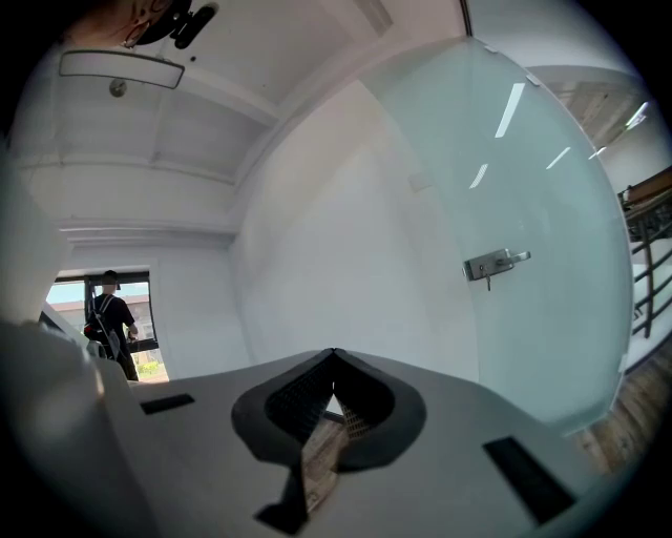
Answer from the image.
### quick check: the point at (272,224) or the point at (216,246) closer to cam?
the point at (272,224)

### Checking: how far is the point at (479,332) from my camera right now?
roughly 47 centimetres

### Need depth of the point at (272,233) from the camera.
roughly 127 centimetres

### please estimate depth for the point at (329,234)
roughly 92 centimetres

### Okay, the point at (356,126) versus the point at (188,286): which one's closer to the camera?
the point at (356,126)

